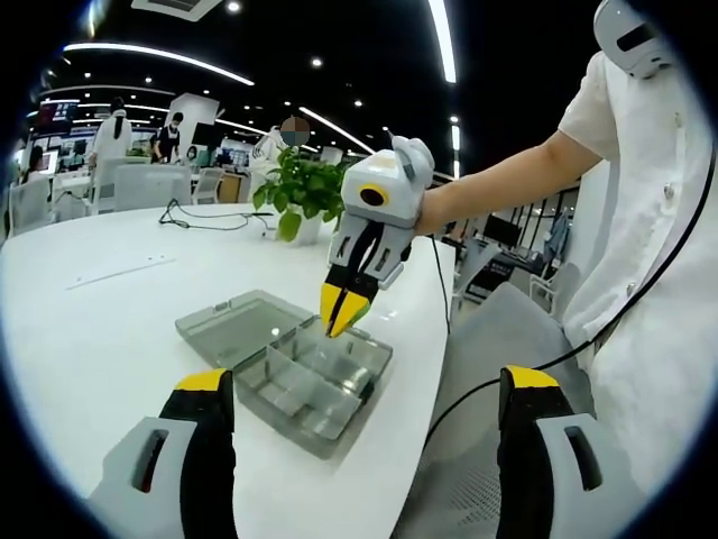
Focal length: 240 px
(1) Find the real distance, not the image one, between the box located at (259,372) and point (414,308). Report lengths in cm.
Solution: 38
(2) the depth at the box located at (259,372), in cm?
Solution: 22
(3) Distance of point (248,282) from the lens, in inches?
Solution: 17
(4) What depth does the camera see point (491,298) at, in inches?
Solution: 15
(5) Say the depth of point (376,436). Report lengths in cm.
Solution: 20
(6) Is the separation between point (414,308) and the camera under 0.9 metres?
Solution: Yes
